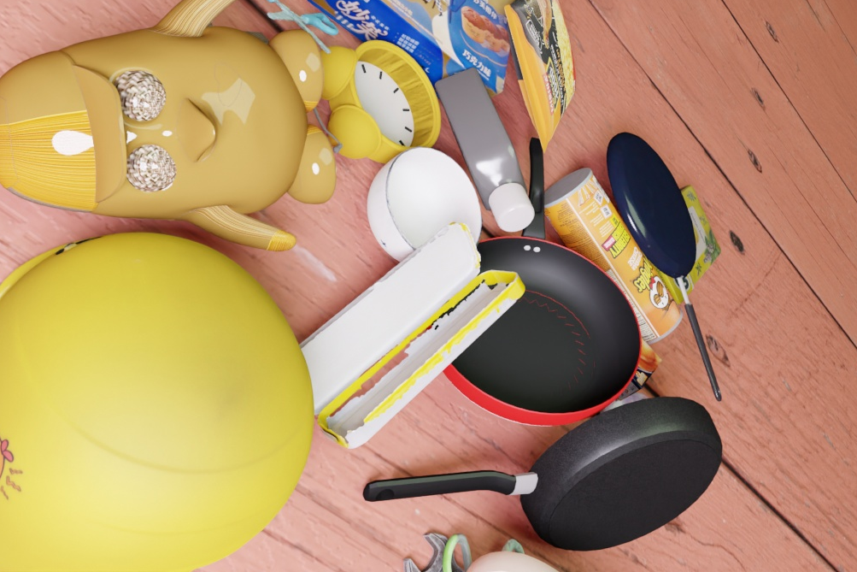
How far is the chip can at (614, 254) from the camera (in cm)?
94.1
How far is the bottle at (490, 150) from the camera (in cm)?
77.0
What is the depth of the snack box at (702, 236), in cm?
109.9
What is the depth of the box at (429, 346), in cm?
64.6
